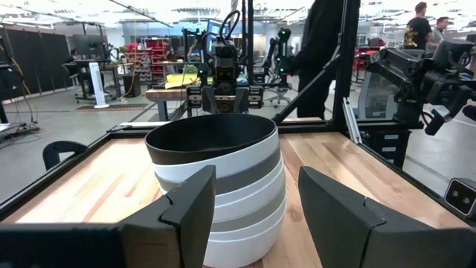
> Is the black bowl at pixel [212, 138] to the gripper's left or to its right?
Left
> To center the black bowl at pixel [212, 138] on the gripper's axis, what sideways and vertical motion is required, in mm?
Left 52 mm / down 72 mm
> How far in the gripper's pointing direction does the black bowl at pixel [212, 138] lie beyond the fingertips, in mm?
245 mm
